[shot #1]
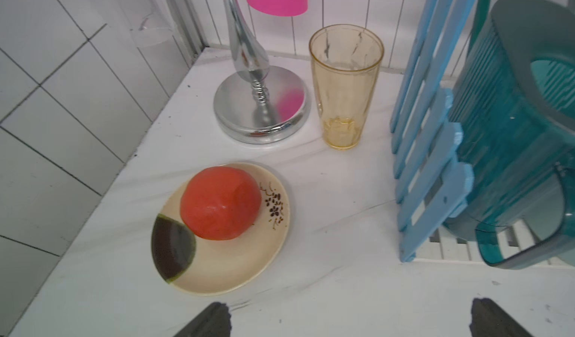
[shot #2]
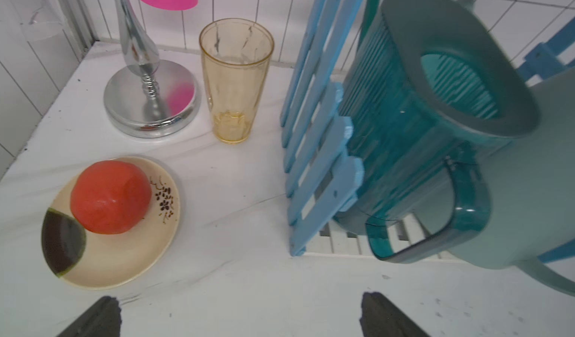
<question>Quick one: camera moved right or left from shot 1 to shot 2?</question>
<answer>Right.</answer>
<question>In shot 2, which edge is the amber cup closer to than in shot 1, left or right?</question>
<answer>Left.</answer>
